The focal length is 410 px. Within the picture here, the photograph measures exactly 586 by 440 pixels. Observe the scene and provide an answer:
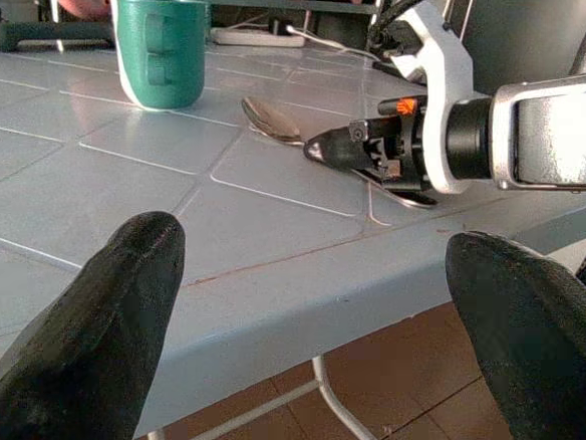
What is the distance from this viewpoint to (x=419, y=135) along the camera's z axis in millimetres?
234

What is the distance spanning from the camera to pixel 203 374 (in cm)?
16.0

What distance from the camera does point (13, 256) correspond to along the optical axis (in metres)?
0.183

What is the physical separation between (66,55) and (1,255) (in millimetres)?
501

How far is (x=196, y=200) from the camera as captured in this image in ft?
0.801

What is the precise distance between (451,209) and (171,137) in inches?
8.67

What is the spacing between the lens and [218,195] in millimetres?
254

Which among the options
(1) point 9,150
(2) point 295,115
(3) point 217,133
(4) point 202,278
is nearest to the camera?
(4) point 202,278

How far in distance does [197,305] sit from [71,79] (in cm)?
40.8

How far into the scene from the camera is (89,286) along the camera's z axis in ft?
0.218

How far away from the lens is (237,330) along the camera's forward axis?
6.42 inches

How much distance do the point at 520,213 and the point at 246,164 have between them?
192 millimetres

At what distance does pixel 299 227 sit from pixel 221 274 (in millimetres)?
61

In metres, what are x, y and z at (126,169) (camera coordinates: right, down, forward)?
(-0.111, -0.034, 0.271)

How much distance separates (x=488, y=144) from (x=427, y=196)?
0.255 feet

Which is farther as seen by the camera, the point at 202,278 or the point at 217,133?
the point at 217,133

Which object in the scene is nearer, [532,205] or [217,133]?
[532,205]

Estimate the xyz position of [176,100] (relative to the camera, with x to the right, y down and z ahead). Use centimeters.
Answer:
(-10.9, -11.1, 37.9)

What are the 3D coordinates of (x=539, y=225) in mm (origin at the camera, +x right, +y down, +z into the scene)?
(160, 4, 265)

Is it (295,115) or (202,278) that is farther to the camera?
(295,115)

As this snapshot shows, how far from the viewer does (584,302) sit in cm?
6.7

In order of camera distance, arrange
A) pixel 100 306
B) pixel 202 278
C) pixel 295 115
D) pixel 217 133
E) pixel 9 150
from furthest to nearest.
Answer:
pixel 295 115
pixel 217 133
pixel 9 150
pixel 202 278
pixel 100 306

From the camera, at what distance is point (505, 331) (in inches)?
3.08
